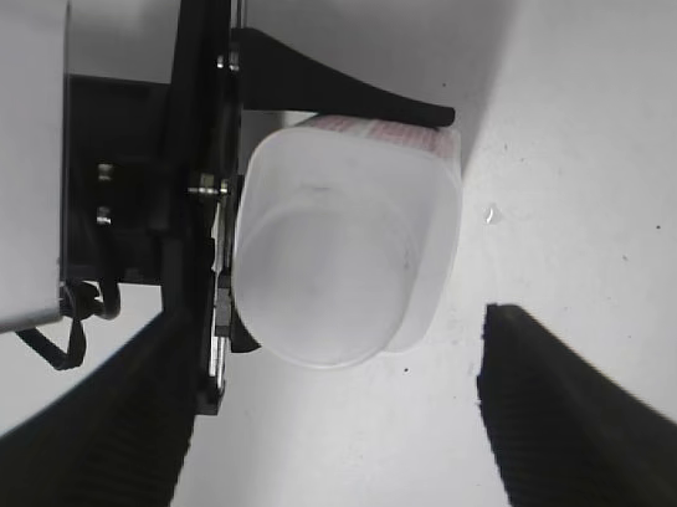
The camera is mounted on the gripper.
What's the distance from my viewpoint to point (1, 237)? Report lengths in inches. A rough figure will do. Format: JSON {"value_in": 5}
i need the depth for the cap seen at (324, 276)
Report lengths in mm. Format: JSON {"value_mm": 130}
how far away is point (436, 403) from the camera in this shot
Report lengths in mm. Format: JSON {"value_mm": 280}
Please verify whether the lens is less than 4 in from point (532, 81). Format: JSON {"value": false}
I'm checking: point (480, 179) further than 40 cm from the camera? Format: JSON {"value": false}
